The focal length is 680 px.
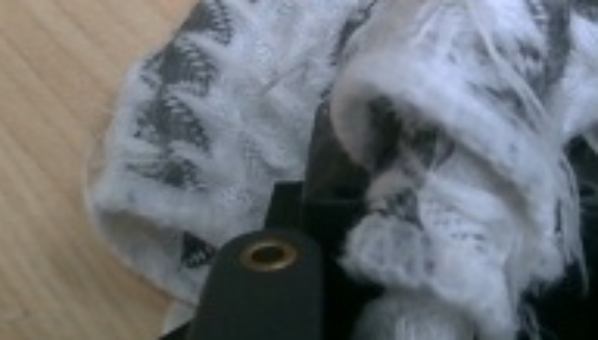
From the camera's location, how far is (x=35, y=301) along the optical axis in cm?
10.0

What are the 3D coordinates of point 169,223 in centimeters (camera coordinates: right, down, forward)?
(-1.6, 0.7, 9.0)

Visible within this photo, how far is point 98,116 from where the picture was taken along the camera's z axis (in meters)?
0.105

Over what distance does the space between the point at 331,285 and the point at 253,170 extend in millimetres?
25

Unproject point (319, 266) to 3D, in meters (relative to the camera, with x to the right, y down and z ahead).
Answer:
(0.002, 0.010, 0.070)

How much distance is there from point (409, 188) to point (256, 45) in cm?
3.7

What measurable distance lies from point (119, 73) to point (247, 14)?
2.7cm

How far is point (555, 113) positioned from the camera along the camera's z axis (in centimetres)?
7.4

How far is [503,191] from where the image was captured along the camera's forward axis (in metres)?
0.069

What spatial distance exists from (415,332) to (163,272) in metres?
0.036

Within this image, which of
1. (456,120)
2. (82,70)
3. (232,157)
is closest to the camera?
(456,120)

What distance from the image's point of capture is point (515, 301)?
69 mm

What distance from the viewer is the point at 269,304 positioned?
0.065m

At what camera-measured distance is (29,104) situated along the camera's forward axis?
109 mm

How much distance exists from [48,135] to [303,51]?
4.2 centimetres

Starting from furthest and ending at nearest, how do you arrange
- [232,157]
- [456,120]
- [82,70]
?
[82,70], [232,157], [456,120]

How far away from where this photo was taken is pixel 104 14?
11.8 centimetres

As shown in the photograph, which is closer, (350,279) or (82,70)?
(350,279)

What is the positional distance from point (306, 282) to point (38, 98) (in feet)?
0.205

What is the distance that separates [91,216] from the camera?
10.4cm

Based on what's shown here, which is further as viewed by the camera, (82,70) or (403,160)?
(82,70)

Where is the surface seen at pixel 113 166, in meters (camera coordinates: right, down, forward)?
(-0.024, -0.001, 0.093)

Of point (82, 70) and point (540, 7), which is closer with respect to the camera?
point (540, 7)
